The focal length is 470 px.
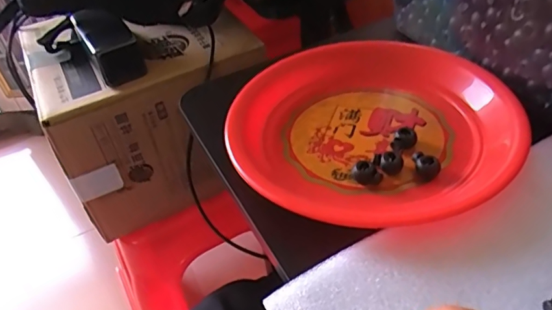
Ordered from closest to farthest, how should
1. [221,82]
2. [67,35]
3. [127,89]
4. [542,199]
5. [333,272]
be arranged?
[333,272], [542,199], [221,82], [127,89], [67,35]

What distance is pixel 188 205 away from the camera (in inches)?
27.34

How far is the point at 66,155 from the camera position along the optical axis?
57.1 centimetres

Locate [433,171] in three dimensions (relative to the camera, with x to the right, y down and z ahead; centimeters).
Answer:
(11.8, 1.2, 35.4)

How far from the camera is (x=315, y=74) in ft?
1.496

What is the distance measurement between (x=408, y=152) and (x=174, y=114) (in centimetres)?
33.6

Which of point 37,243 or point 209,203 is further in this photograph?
point 37,243

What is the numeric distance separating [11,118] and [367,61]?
1.501 metres

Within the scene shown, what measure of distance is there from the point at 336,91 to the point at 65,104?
32.2 centimetres

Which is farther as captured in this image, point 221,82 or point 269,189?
point 221,82

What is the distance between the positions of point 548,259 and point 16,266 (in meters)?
2.150

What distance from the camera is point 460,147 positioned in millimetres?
374

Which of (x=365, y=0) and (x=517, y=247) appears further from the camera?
(x=365, y=0)

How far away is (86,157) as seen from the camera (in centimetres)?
58.5

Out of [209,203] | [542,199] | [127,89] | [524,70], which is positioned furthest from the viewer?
[209,203]

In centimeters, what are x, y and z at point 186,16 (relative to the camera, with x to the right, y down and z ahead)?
(-11.6, -18.0, 61.7)

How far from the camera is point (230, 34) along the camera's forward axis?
0.627 metres

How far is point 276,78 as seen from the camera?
44.9cm

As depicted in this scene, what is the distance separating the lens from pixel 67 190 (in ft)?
6.107

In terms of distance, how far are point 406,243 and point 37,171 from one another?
178.3cm

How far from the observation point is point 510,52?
0.391 meters

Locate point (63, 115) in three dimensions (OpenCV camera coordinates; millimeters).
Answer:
(-242, -45, 539)

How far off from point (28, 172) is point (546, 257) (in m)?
1.848
